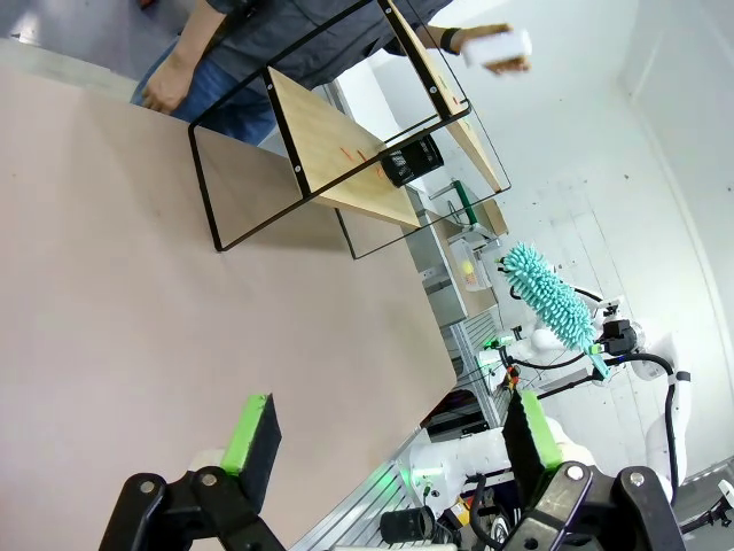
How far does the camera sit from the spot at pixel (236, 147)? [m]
0.653 m

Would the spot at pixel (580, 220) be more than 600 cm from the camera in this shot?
no

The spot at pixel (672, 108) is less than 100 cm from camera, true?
no

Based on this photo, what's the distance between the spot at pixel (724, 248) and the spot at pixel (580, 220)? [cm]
129.6 cm

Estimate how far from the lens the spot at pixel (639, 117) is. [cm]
286.7 cm

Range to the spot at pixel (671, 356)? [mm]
889 mm

